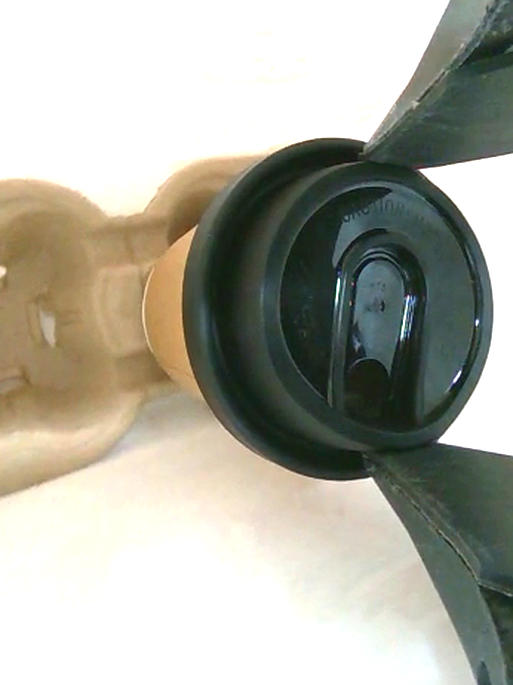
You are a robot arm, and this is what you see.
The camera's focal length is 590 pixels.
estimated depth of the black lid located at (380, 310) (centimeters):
13.7
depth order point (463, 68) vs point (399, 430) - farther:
point (399, 430)
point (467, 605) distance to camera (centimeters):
8.3
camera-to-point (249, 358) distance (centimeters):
13.0
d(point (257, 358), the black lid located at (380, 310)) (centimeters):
3.2
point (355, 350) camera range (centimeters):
13.5
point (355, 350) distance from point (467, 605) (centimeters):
6.3
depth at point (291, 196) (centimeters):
12.7
